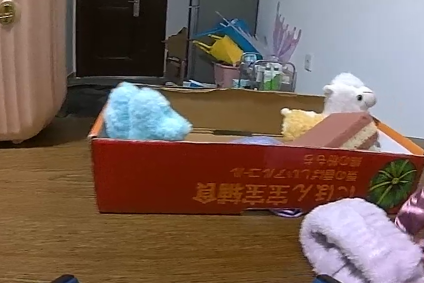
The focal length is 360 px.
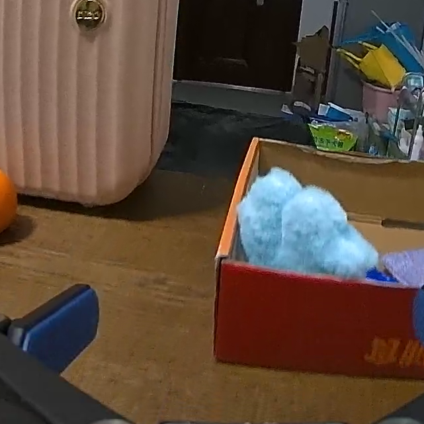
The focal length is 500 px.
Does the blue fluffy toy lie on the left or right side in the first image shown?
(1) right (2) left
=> (2) left
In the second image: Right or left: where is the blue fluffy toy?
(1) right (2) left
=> (1) right
